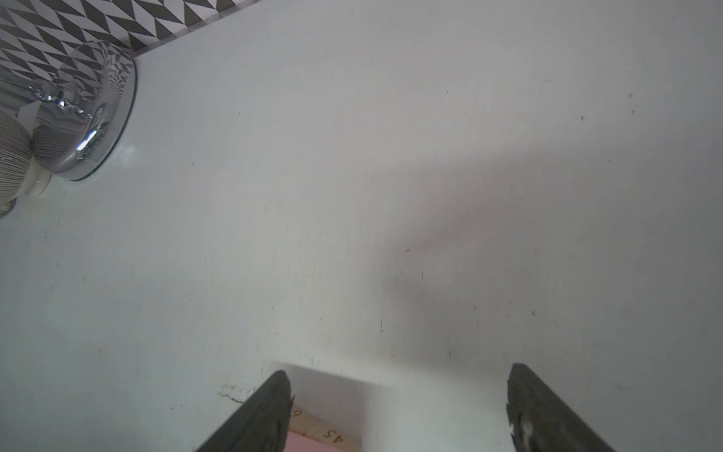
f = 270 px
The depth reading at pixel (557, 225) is 11.4 cm.
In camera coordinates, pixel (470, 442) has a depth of 11.1 cm.
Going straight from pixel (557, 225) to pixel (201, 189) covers 24.1 cm.
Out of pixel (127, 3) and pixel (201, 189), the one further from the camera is pixel (127, 3).
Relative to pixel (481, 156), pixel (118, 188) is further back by 13.9 cm.
